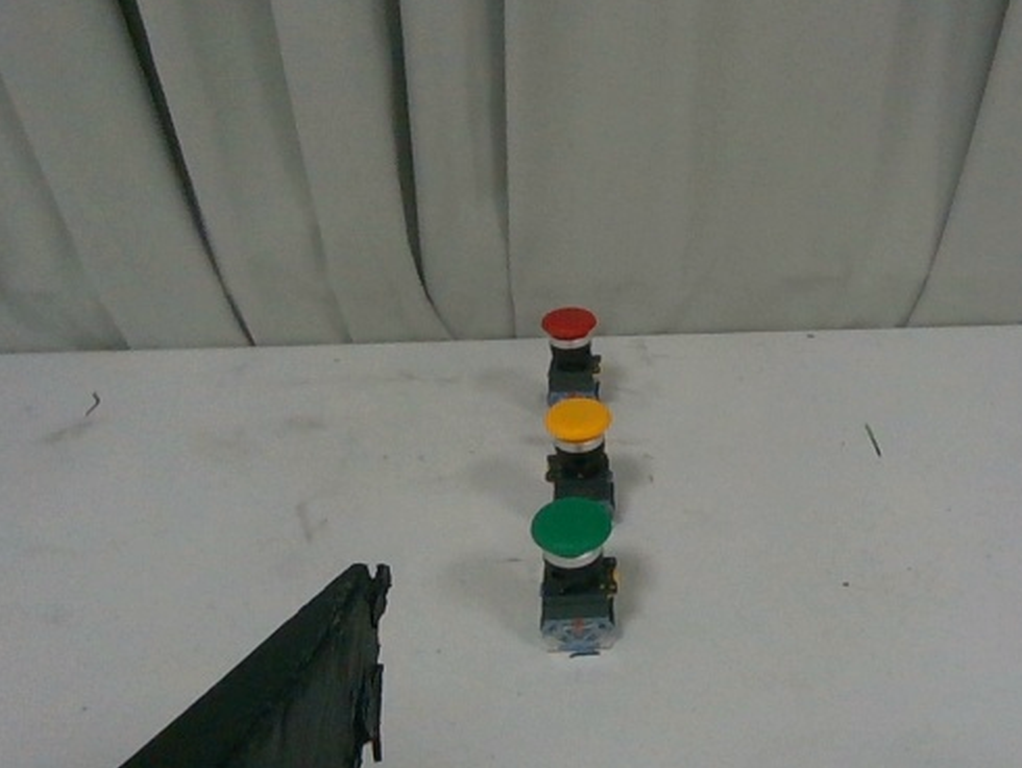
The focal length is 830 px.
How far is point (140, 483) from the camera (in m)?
0.563
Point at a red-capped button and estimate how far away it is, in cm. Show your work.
Location: (564, 324)
Opposite edges: (543, 323), (595, 323)
Size in pixels = 595 − 543 = 52 px
Physical size ≈ 3.6 cm
Distance from the camera = focal length × physical size / size in pixels = 830 × 3.6 / 52 = 57.5 cm
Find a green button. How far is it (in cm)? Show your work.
Location: (572, 526)
Opposite edges: (532, 528), (610, 528)
Size in pixels = 610 − 532 = 78 px
Physical size ≈ 3.7 cm
Distance from the camera = focal length × physical size / size in pixels = 830 × 3.7 / 78 = 39.4 cm
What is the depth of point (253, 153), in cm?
61.4
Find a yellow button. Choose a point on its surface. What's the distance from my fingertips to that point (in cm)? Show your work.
Where the fingertips would meet: pixel (684, 568), depth ≈ 10.0 cm
Yellow button: pixel (572, 422), depth ≈ 47.0 cm
Ahead = object depth − fingertip depth = 47.0 − 10.0 = 37.0 cm
Right of the fingertips ≈ -3.4 cm
Down from the fingertips ≈ 0.1 cm
Distance = √(ahead² + right² + down²) = √(37.0² + (-3.4)² + 0.1²) = 37.2 cm
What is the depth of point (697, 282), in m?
0.681
